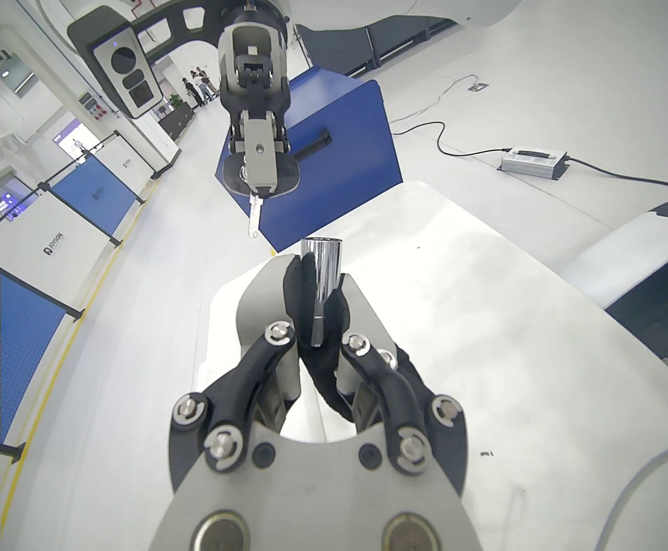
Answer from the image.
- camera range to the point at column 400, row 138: 201.7 centimeters
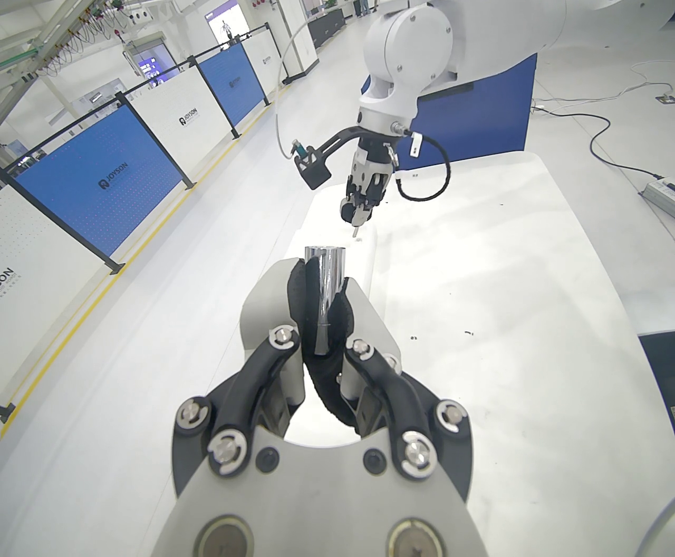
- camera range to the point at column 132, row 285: 218.8 centimeters
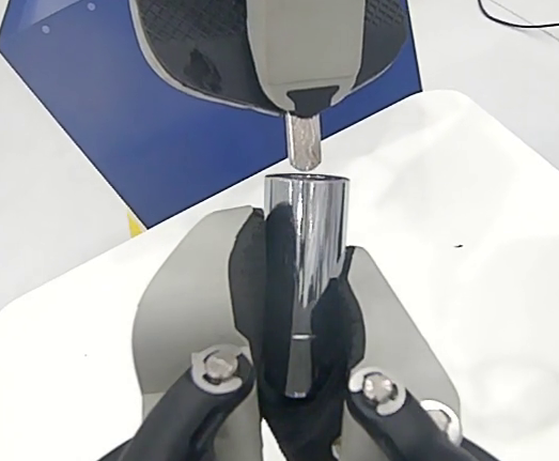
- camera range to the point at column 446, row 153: 50.9 centimeters
